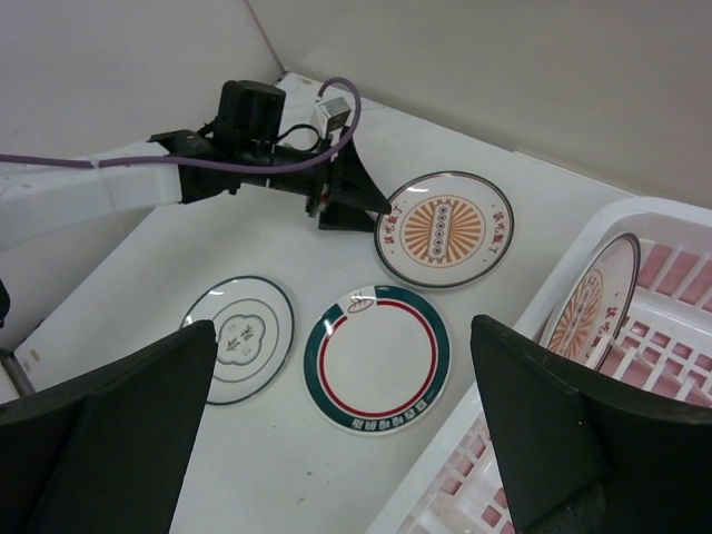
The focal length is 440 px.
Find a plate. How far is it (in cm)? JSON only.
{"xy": [376, 353], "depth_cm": 52.3}
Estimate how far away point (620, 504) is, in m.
0.065
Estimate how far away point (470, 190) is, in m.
0.590
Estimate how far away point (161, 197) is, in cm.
46.2
